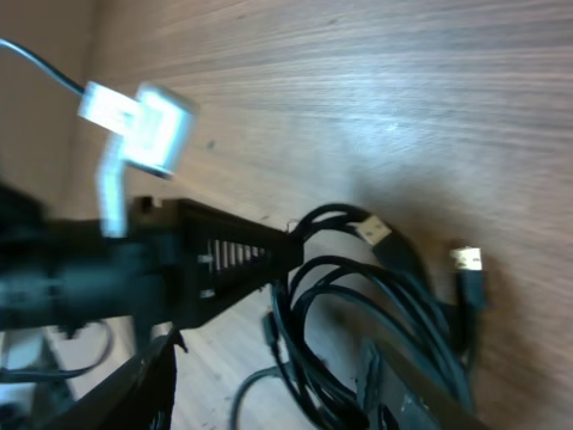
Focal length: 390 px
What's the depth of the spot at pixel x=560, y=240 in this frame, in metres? Roughly 0.188 m.
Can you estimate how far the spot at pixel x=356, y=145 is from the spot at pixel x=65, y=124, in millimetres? Roughly 693 mm.
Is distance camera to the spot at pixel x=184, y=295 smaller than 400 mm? Yes.
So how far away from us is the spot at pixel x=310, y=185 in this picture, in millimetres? Roughly 303 mm.
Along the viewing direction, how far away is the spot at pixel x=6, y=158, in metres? Roughly 0.699 m.
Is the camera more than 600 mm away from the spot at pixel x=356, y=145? No.
